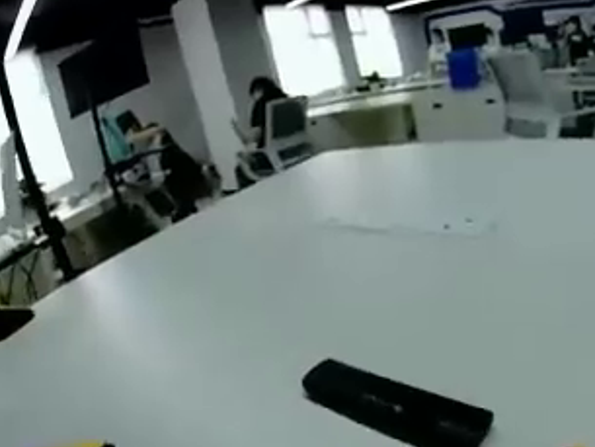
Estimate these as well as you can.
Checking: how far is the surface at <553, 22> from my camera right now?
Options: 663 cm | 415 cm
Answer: 415 cm
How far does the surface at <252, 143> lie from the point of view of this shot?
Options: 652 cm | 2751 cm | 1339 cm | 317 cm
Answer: 317 cm
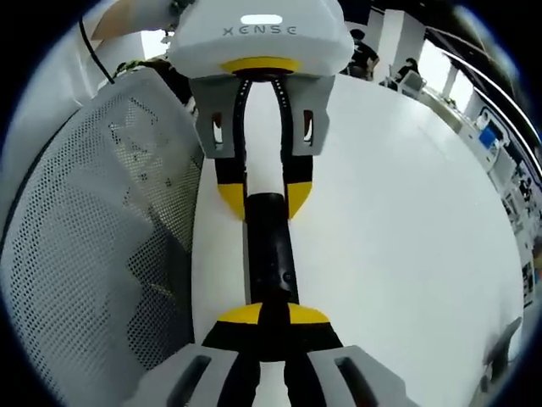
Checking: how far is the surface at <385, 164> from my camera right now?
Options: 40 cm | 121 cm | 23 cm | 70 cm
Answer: 23 cm
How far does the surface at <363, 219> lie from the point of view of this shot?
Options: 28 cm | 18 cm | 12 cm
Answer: 18 cm
